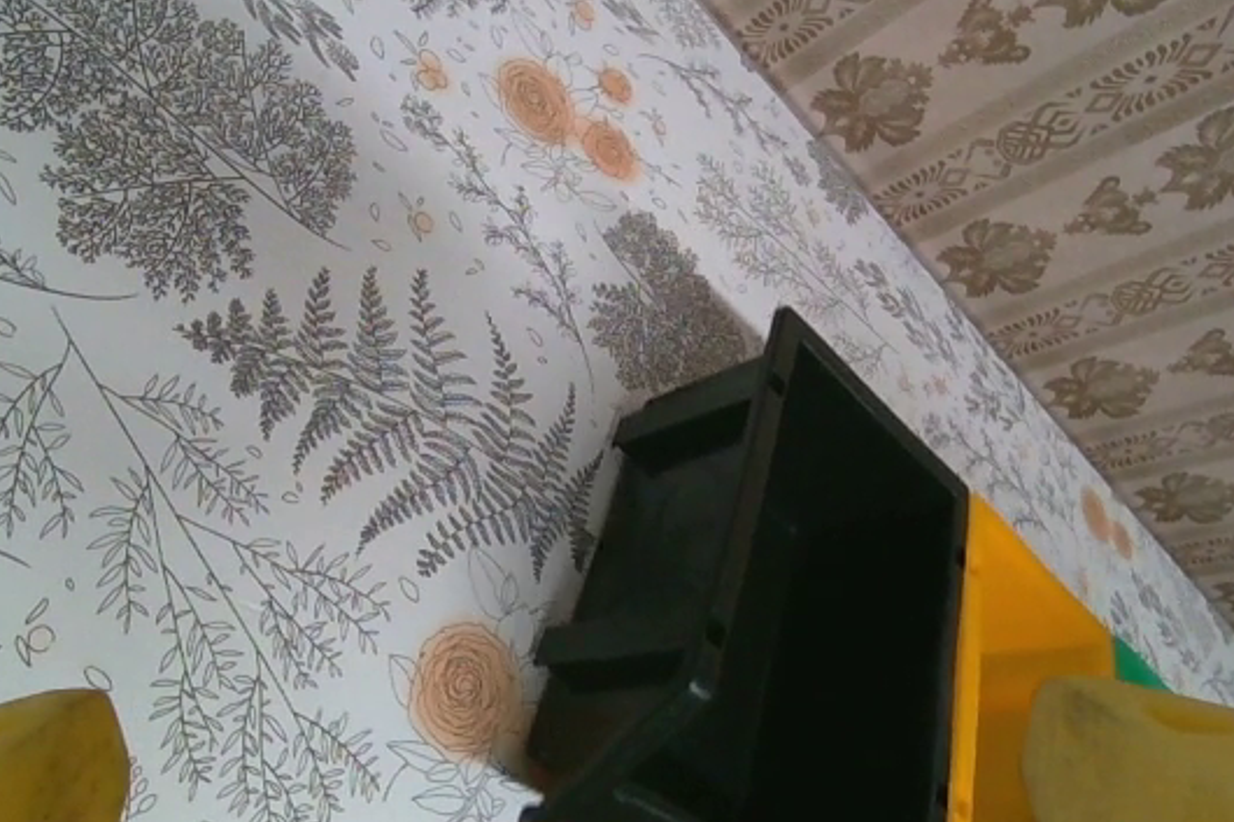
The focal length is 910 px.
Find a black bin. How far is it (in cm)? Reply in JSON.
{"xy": [741, 730], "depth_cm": 34.7}
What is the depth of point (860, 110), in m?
0.549
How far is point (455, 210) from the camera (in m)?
0.337
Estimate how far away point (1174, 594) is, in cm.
68.0
